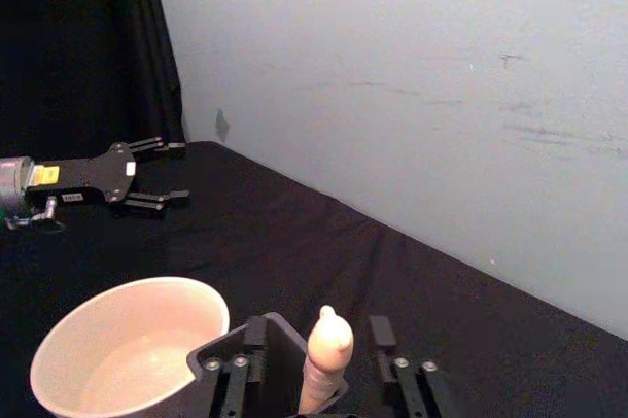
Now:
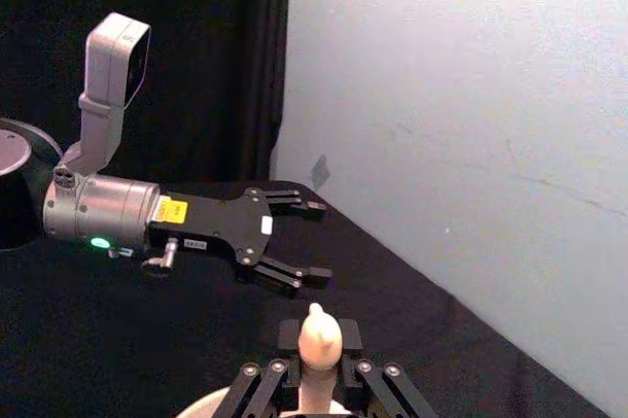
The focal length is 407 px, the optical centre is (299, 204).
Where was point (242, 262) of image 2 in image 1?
[110, 200]
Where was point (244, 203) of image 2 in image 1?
[110, 156]
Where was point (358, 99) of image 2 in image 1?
[231, 49]
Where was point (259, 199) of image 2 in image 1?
[124, 150]
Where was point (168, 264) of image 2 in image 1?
[49, 216]
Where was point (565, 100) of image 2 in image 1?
[364, 11]
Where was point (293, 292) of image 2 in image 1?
[161, 214]
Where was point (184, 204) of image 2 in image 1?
[56, 167]
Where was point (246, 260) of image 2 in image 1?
[114, 198]
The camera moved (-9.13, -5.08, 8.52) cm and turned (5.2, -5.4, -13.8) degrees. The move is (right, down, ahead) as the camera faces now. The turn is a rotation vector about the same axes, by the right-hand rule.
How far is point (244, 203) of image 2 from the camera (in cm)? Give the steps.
Same point in image 1: (110, 156)
Lens distortion: small
With the camera's turn undone = (110, 156) rotated by (-5.2, 5.4, 13.8) degrees = (168, 157)
Disparity in x = 168 - 244 = -76 px
Pixels from centre = 168 - 299 = -131 px
Depth = (focal length × move right - pixels from centre × move ahead) / disparity = (407 × (-9.13) - (-131) × 8.52) / (-76) = (-3715.91 - (-1116.12)) / (-76) = -2599.79 / (-76) = 34.2 cm
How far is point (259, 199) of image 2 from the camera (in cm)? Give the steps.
Same point in image 1: (124, 150)
Lens distortion: small
With the camera's turn undone = (124, 150) rotated by (-5.2, 5.4, 13.8) degrees = (182, 154)
Disparity in x = 182 - 259 = -77 px
Pixels from centre = 182 - 299 = -117 px
Depth = (focal length × move right - pixels from centre × move ahead) / disparity = (407 × (-9.13) - (-117) × 8.52) / (-77) = (-3715.91 - (-996.84)) / (-77) = -2719.07 / (-77) = 35.3 cm
